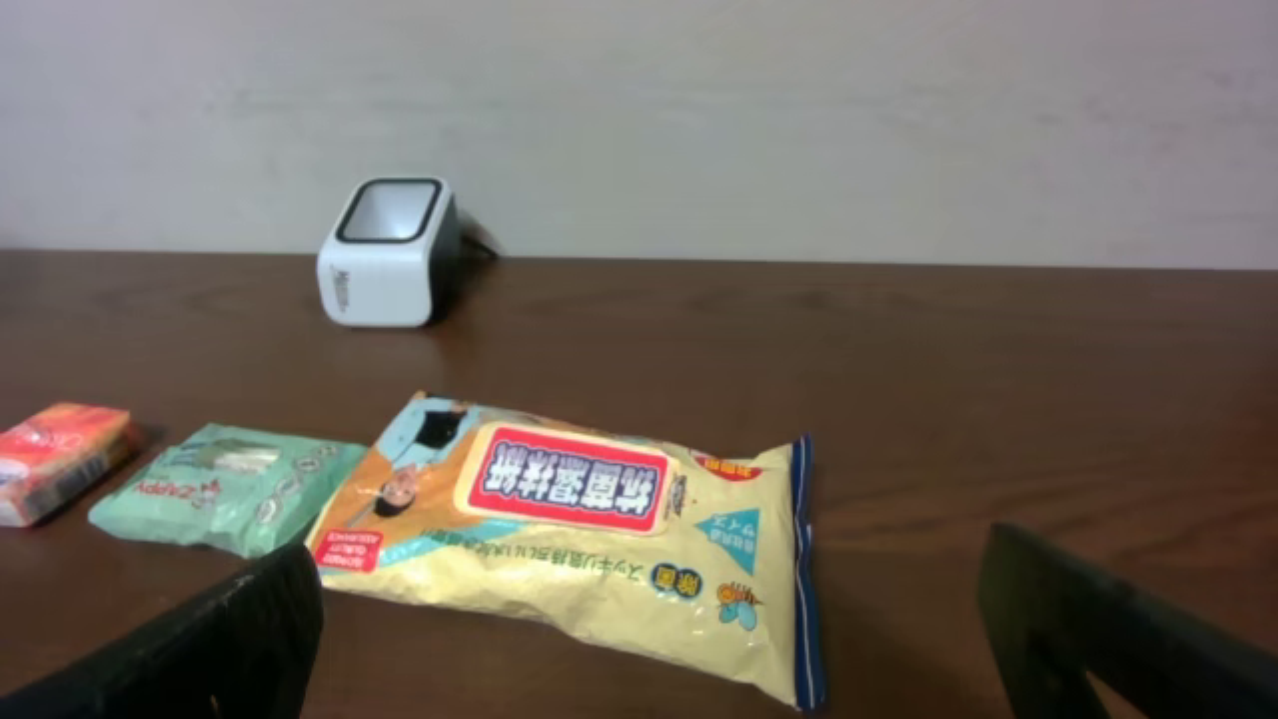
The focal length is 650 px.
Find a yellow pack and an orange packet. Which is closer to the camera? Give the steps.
Yellow pack: pixel (508, 512), depth ≈ 27.1 cm
Orange packet: pixel (64, 448), depth ≈ 34.4 cm
Comparison: 27.1 < 34.4
Closer: yellow pack
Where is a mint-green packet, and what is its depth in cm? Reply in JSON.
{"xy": [236, 488], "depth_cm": 30.5}
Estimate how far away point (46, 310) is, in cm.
54.2
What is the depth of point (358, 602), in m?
0.29
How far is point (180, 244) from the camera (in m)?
0.64
